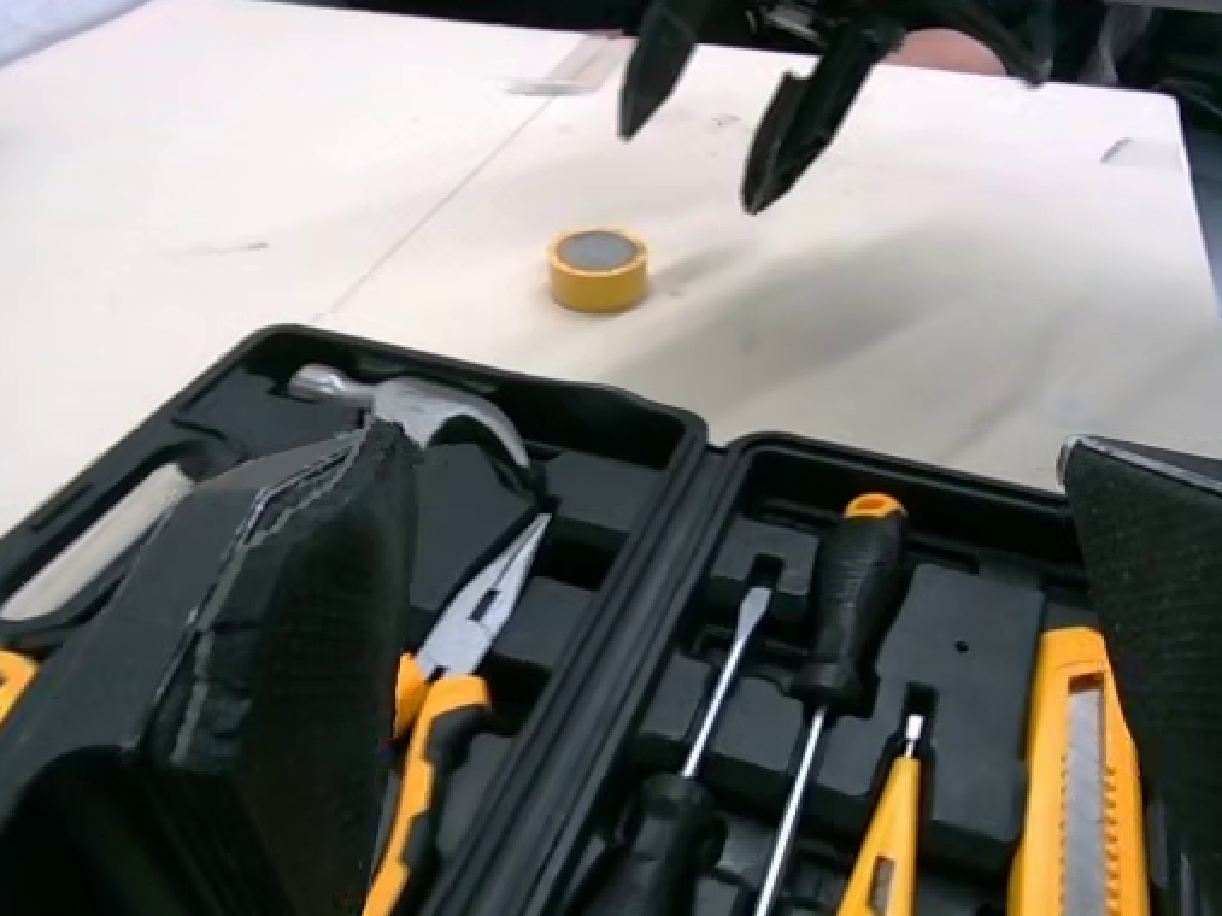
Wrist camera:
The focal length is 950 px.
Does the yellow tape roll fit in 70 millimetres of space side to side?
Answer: yes
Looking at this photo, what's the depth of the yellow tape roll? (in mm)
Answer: 426 millimetres
